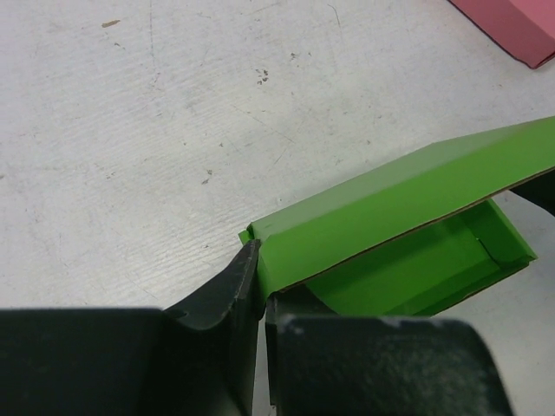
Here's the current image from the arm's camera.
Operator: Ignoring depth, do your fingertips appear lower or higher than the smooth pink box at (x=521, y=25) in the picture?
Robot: lower
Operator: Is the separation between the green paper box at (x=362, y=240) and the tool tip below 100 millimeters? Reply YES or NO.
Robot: YES
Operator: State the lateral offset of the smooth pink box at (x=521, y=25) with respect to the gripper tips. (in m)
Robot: 0.166 meters right
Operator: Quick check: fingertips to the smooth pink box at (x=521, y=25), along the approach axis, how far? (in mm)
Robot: 159 millimeters
